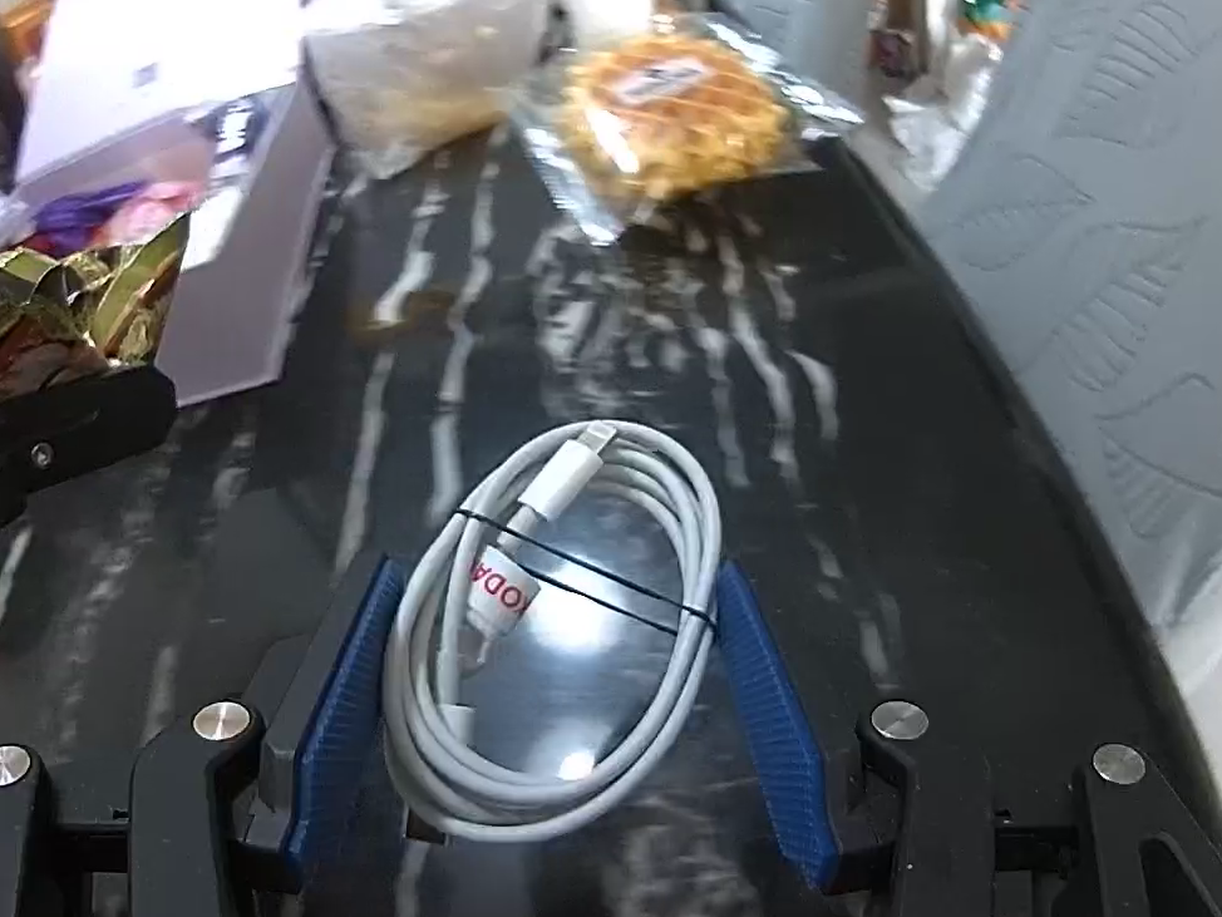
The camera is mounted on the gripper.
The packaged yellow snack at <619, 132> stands six centimetres high.
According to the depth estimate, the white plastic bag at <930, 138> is one hundred sixty-two centimetres from the camera.
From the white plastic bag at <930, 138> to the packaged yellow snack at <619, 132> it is one hundred sixty-four centimetres.
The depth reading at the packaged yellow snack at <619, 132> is twenty-nine centimetres.
